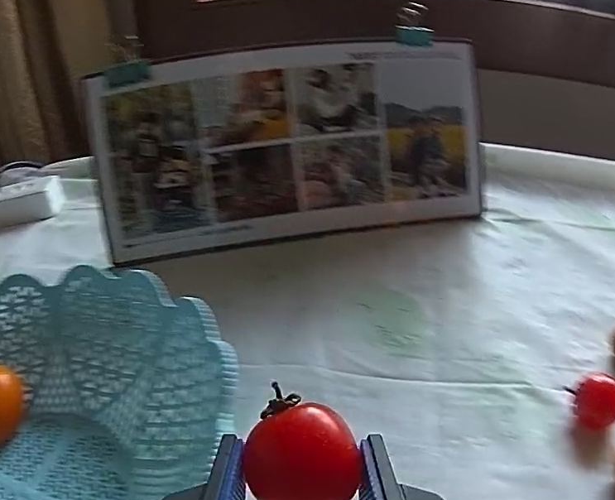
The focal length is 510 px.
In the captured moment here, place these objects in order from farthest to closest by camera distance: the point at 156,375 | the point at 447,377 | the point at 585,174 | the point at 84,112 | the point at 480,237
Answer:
1. the point at 585,174
2. the point at 480,237
3. the point at 84,112
4. the point at 447,377
5. the point at 156,375

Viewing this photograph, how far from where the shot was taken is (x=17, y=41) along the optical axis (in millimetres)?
618

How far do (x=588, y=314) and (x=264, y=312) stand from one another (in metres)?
0.205

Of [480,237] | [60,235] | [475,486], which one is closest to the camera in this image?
[475,486]

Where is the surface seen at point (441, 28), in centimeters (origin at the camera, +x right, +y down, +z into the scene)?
(19.6, -33.2, 68.6)

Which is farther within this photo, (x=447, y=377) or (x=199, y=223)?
(x=199, y=223)

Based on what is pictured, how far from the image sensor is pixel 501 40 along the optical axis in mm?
675

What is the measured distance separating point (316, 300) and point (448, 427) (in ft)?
0.395

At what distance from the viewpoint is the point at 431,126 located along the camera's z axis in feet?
1.239

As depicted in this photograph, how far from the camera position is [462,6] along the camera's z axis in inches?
26.10

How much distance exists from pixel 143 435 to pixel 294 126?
0.237m

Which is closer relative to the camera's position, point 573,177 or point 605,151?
point 573,177

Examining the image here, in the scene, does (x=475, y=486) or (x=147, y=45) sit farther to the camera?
(x=147, y=45)

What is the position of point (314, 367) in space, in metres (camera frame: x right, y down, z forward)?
(0.004, 0.061, 0.261)

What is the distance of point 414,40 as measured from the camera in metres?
0.360

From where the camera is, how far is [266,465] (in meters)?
0.107

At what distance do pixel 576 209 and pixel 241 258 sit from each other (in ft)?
0.956

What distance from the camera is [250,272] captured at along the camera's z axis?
0.343 metres

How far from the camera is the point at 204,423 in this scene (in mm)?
181

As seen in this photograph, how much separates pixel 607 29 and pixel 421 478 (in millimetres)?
733

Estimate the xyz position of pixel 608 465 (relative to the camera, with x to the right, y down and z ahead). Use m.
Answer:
(0.141, 0.094, 0.190)

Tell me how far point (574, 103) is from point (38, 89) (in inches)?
31.84

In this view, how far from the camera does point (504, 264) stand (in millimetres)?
337
